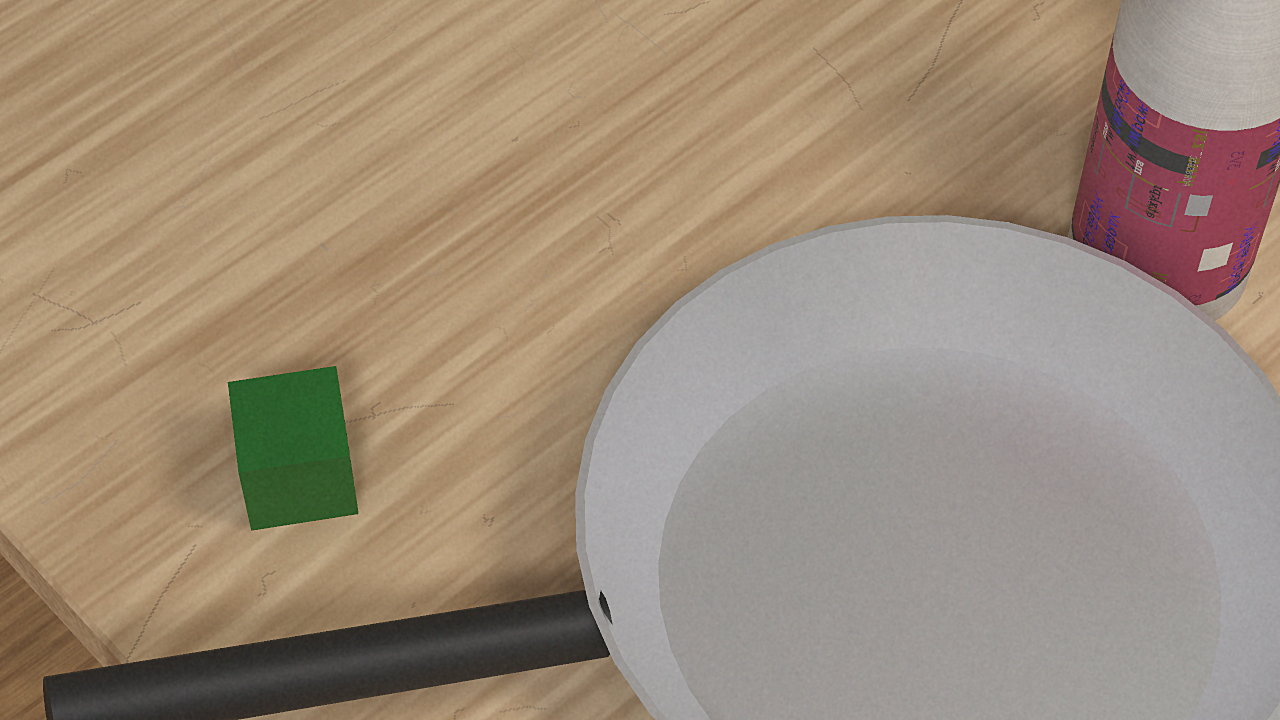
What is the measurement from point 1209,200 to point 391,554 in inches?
11.66

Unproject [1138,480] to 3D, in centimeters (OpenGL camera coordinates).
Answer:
(16.9, -4.1, -89.9)

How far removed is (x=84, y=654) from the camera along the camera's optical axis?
1692 millimetres

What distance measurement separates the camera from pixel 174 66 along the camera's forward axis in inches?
39.67

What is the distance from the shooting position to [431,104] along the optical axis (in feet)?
3.273

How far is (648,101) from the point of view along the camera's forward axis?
0.999m

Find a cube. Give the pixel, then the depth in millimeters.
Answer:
[292,448], 866 millimeters

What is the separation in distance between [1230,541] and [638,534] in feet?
0.643

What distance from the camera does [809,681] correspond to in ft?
2.803

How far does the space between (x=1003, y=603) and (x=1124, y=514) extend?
0.055m

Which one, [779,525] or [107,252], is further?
[107,252]

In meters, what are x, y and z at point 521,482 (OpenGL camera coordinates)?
(-0.040, -0.042, -0.902)

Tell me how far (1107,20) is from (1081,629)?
0.273m

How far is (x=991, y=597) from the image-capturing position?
0.872 metres

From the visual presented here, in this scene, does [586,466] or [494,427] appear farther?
[494,427]

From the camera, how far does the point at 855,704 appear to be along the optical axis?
2.788ft

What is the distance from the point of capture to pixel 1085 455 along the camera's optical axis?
90.5 cm

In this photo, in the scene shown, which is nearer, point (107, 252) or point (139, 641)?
point (139, 641)
